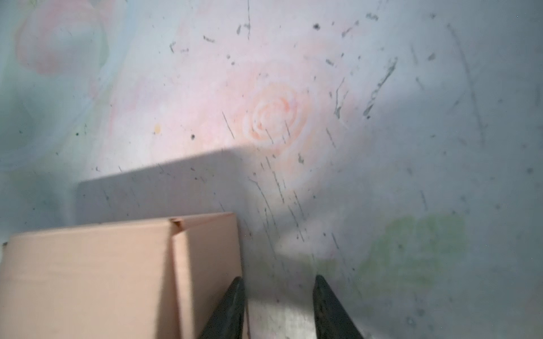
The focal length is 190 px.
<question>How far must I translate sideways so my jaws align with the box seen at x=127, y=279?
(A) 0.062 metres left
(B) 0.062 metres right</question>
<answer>(A)</answer>
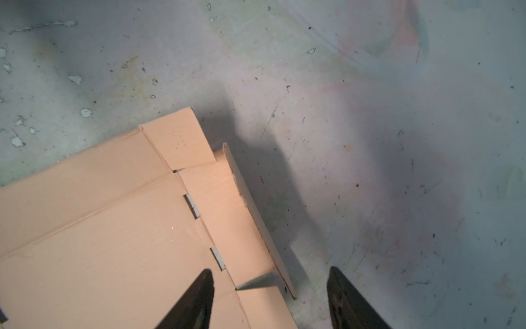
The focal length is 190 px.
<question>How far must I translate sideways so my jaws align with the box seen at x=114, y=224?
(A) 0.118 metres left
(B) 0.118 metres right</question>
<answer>(A)</answer>
